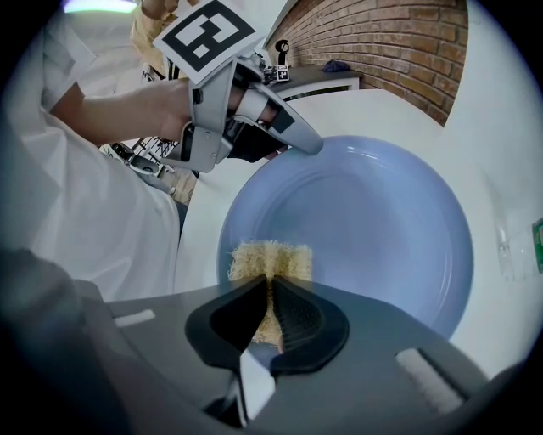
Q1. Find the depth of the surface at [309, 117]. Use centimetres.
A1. Estimated at 24.5 centimetres.

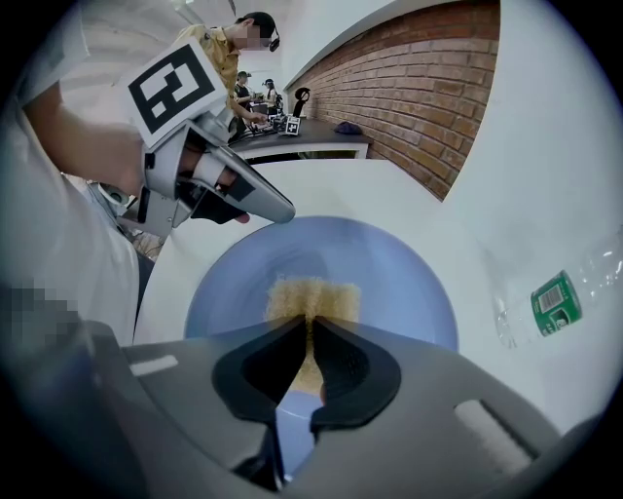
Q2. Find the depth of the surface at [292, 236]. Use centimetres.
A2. Estimated at 18.4 centimetres.

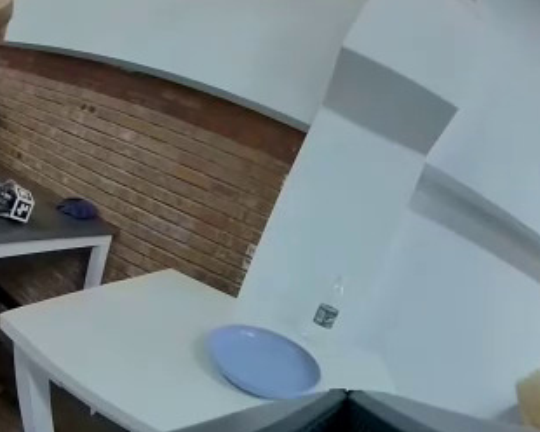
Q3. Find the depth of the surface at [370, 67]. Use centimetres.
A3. Estimated at 73.3 centimetres.

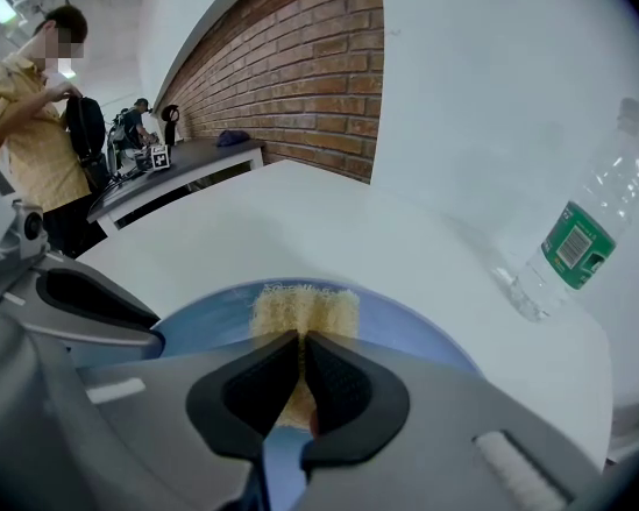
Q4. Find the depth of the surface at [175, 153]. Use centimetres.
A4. Estimated at 75.8 centimetres.

